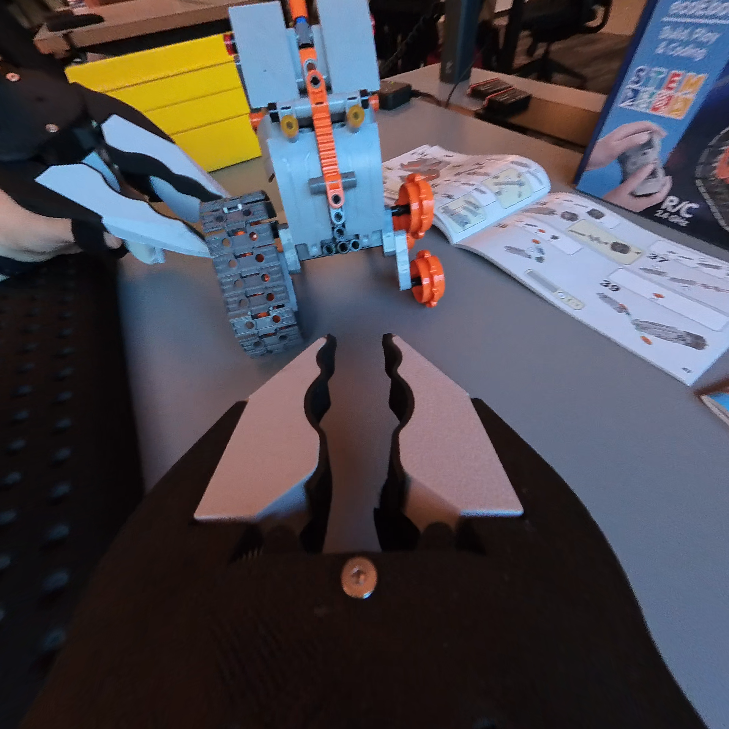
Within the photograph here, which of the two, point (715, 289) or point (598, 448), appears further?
point (715, 289)

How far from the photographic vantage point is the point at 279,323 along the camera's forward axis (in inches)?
7.44

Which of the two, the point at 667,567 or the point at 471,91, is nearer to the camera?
the point at 667,567

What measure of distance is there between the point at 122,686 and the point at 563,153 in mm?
497

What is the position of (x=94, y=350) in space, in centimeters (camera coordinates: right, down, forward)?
(-18.7, -1.0, 21.1)

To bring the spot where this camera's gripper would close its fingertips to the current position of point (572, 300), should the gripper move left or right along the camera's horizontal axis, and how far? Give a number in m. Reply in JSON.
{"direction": "right", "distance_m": 0.149}

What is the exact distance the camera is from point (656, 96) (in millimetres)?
225

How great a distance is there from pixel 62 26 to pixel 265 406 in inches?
73.15

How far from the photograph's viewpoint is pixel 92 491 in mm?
152

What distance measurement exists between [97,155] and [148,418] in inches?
7.45

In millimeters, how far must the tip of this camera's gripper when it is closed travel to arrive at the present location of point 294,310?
72

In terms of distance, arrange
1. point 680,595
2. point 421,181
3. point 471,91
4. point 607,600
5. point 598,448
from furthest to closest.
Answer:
point 471,91 > point 421,181 > point 598,448 > point 680,595 > point 607,600

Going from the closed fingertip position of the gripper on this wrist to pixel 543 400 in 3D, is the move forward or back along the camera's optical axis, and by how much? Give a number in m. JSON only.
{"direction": "forward", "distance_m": 0.024}

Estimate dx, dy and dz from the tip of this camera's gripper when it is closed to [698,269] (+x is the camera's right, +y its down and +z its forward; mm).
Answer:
(244, -56, 69)

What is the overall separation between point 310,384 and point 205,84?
0.445 m

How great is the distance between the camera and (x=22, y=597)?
0.125m

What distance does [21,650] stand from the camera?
4.52 inches

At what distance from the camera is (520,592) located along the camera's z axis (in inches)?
1.90

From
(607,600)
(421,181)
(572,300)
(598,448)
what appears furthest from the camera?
(572,300)

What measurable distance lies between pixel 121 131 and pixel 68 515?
0.234 metres

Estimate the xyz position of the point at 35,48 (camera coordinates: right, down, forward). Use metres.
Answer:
(-1.284, -1.233, 1.194)

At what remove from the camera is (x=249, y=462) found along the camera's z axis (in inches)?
2.93

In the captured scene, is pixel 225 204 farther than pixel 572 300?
No

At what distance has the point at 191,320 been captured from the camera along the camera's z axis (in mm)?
247

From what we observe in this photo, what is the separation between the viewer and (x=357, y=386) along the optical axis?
0.195m

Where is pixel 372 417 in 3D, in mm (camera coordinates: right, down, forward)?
(5, 31, 182)

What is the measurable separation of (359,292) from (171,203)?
0.537 ft
